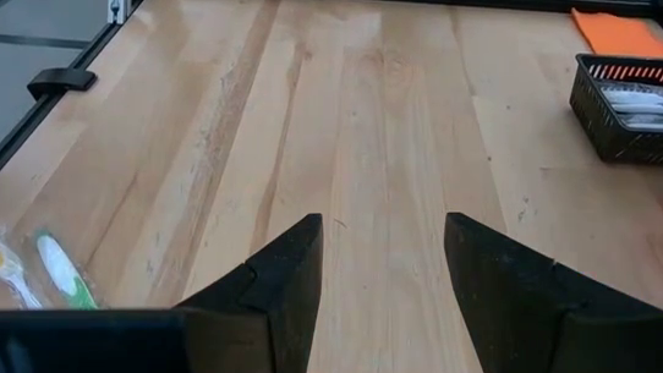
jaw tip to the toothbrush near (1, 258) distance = 303 millimeters.
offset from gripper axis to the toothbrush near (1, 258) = 250 millimeters to the left, 105 millimeters down.
